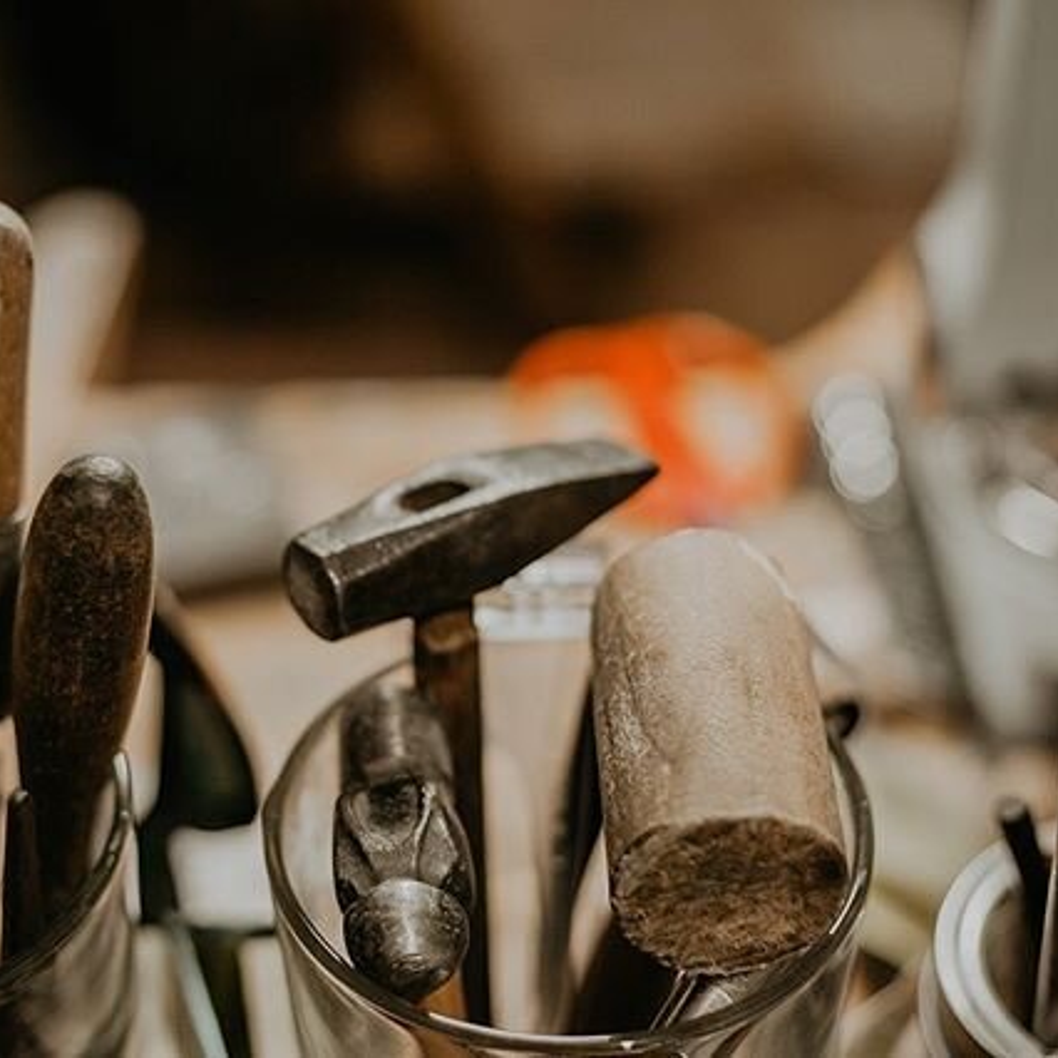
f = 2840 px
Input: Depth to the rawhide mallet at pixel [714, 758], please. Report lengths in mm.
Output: 539 mm
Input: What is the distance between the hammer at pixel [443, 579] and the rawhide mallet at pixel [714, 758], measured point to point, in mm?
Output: 92 mm
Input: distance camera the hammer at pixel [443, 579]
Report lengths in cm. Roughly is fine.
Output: 61 cm
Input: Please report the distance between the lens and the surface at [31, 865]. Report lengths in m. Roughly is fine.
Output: 0.60 m
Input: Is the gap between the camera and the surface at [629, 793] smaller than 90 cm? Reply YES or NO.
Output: YES
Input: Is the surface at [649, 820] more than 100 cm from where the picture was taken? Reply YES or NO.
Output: NO
